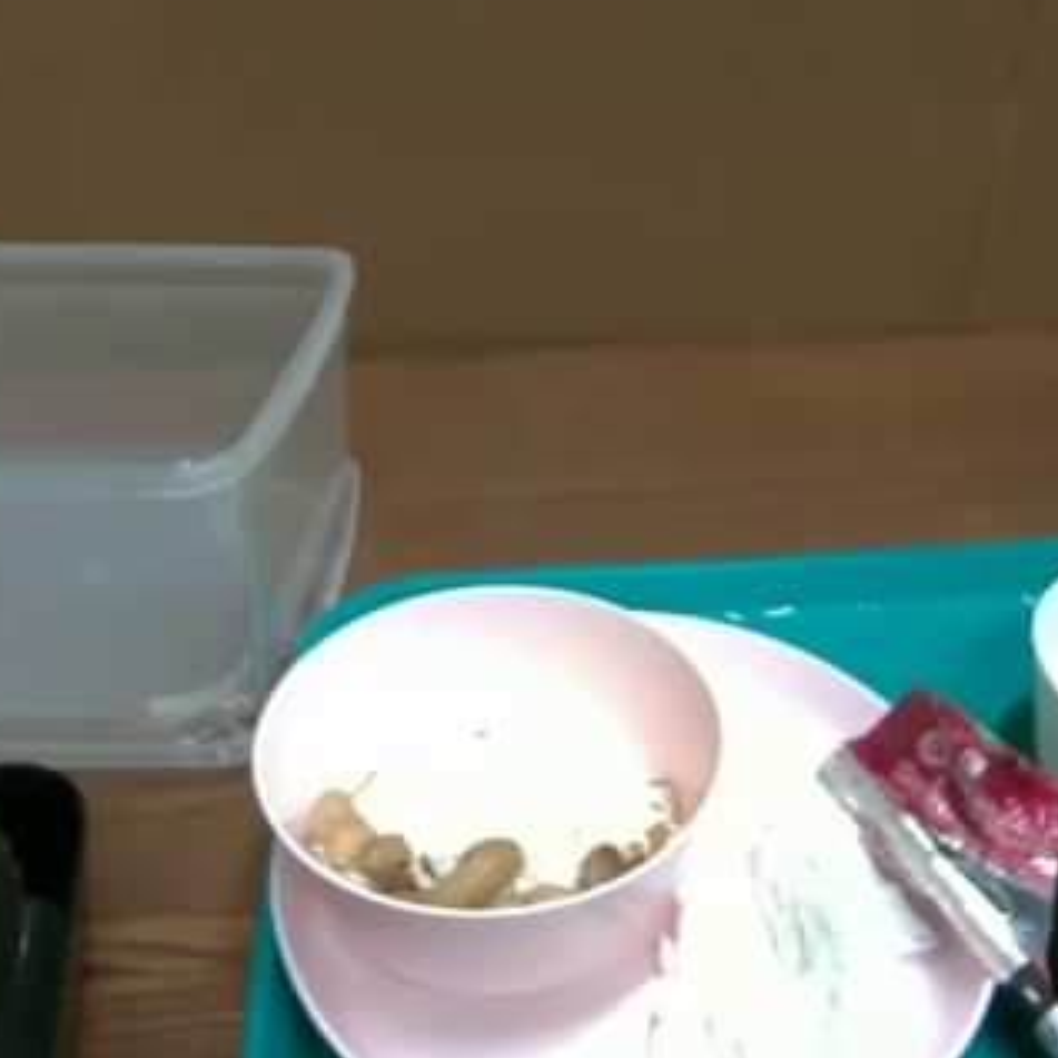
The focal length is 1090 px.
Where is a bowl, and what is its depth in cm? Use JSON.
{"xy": [532, 662], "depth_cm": 33.4}
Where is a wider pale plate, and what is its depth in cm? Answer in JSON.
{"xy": [422, 1039], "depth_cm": 25.2}
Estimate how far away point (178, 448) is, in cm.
49.0
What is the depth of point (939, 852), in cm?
25.5
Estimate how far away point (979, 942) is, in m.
0.24
